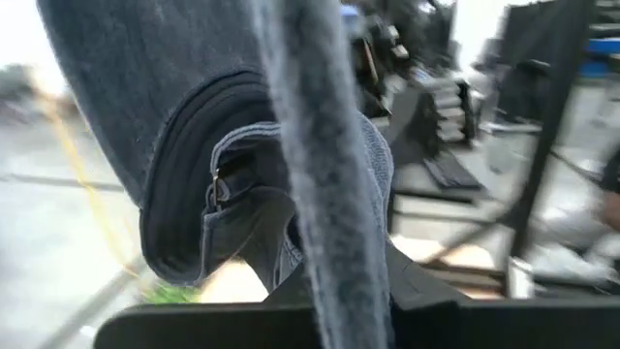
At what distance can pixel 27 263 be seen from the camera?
213.8 cm

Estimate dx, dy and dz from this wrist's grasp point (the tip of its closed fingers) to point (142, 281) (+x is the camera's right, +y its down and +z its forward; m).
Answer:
(-1.081, 0.638, 1.854)

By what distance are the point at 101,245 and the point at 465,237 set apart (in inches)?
98.94

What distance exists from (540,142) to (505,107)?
3.35 m

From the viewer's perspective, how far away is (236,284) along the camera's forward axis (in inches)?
31.44

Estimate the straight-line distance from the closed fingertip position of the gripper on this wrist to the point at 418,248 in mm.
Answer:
862

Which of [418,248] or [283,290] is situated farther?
[418,248]

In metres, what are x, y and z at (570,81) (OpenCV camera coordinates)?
(0.455, -0.169, 0.547)

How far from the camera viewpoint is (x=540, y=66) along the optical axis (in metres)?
3.04

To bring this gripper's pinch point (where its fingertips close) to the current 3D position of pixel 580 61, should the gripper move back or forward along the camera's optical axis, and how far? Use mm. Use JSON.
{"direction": "forward", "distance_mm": 423}

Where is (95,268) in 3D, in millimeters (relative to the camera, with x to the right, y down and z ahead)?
(-1459, 608, 2085)

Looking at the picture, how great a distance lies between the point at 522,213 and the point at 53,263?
2715mm

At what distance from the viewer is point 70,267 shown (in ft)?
6.88

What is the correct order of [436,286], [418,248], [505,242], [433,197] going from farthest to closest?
[433,197]
[418,248]
[505,242]
[436,286]

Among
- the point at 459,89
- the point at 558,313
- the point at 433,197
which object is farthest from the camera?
the point at 433,197

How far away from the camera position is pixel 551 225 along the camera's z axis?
142.7 centimetres

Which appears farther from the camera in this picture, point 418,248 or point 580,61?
point 418,248

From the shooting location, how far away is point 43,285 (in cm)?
194.0

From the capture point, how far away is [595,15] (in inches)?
19.95

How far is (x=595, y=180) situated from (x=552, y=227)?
0.973ft

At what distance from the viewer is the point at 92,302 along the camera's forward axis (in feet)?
5.94

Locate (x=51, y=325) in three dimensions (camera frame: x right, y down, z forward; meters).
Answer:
(-1.405, 0.796, 1.672)

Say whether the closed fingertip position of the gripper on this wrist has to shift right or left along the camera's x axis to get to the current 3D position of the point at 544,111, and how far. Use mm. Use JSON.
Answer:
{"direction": "right", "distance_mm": 430}

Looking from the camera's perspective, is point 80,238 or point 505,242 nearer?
point 505,242

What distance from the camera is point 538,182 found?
633 millimetres

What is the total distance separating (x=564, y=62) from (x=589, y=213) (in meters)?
1.25

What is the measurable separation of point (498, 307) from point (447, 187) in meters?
1.15
